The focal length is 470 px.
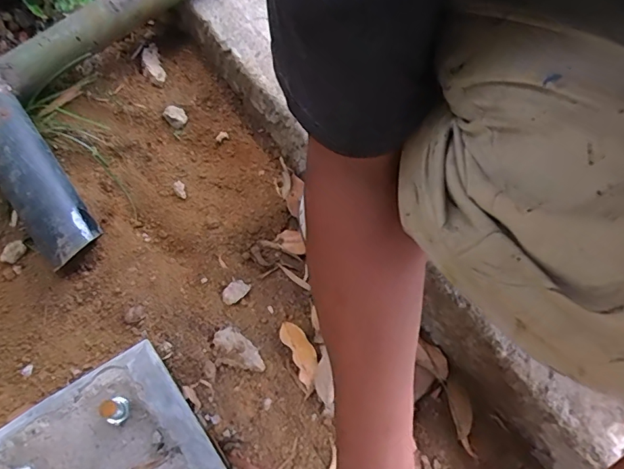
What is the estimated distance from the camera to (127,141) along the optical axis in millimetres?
602

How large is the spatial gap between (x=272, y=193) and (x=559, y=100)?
0.452 m

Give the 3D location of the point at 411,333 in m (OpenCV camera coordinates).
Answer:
(0.073, 0.074, 0.381)

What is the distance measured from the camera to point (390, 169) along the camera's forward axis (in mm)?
350

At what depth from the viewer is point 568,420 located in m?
0.497

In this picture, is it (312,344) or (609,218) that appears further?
(312,344)

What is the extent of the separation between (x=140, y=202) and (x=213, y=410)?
0.891 feet

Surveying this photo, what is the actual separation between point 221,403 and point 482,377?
0.942 feet

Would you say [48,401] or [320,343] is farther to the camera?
[320,343]

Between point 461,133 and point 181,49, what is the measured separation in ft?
1.741

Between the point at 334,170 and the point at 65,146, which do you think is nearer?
the point at 334,170

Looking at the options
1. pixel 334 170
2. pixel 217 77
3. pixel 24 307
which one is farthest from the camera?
pixel 217 77

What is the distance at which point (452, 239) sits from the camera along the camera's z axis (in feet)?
0.723

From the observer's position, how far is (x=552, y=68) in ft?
0.676

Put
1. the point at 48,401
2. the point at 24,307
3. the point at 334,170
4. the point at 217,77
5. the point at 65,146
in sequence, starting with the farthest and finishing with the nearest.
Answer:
the point at 217,77
the point at 65,146
the point at 24,307
the point at 48,401
the point at 334,170

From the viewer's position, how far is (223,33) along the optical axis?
599 millimetres

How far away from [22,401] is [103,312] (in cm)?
12.3

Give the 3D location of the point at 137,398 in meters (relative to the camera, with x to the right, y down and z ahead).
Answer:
(-0.172, 0.160, 0.445)

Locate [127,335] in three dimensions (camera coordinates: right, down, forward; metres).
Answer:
(-0.215, 0.117, 0.520)

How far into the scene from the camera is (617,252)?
6.86 inches

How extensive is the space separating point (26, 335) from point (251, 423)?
27.5cm

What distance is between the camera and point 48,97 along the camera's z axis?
1.803 ft

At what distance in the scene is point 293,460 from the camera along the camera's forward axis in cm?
51.7
